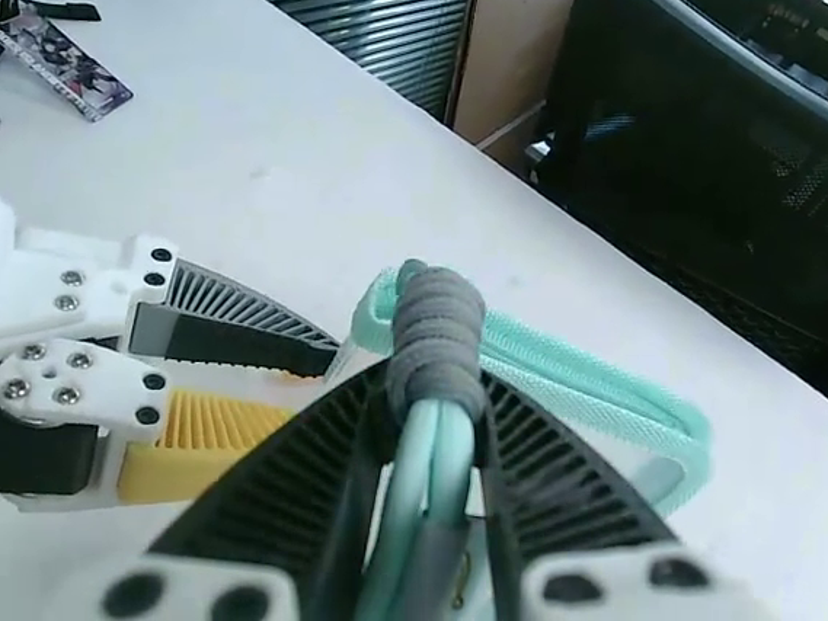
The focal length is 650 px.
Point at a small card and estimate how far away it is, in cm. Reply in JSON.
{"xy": [58, 61], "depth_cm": 51.0}
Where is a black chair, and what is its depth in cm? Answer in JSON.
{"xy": [742, 170], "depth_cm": 60.2}
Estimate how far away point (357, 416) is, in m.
0.113
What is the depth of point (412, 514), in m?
0.099
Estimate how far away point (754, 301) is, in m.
0.677
